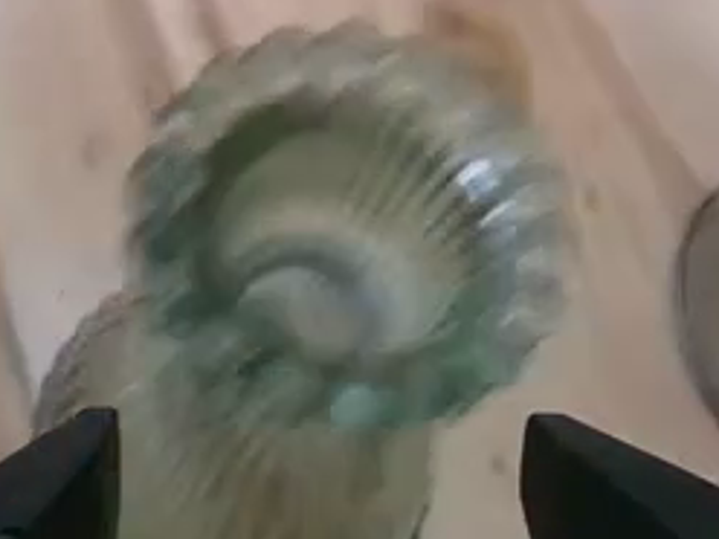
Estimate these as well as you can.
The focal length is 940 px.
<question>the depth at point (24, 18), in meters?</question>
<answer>0.190</answer>
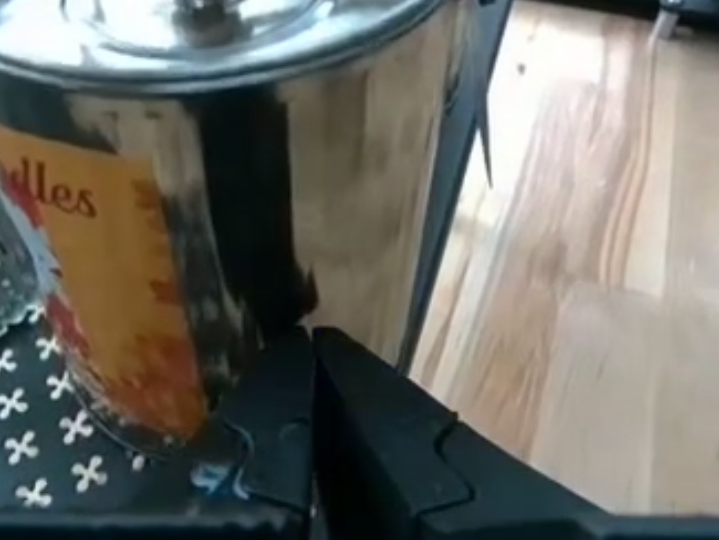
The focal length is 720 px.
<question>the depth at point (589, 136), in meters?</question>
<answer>0.442</answer>
